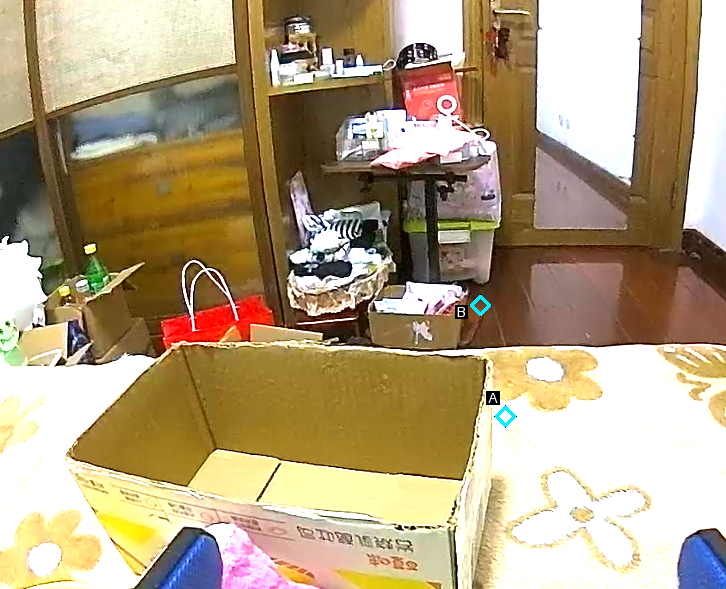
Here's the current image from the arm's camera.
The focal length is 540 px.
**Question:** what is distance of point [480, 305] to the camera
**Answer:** 61.3 inches

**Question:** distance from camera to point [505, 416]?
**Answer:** 17.3 inches

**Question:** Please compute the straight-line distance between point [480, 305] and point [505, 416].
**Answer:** 44.9 inches

